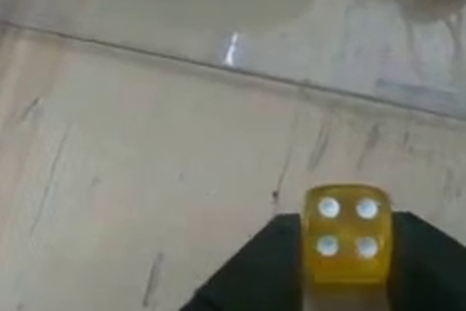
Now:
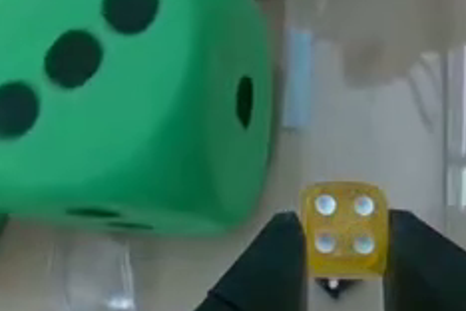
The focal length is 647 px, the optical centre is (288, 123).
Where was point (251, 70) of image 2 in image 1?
out of view
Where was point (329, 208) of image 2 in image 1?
moved
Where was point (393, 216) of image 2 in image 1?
on the gripper
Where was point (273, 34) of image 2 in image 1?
out of view
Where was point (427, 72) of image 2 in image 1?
out of view
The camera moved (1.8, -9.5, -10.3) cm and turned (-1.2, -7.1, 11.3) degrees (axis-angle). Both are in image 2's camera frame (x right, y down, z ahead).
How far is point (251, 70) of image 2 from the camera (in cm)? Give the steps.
Same point in image 1: out of view, so can't triangulate
Depth ≈ 21.1 cm
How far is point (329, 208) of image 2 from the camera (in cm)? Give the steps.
Same point in image 1: it moved, so can't triangulate
Depth ≈ 10.7 cm
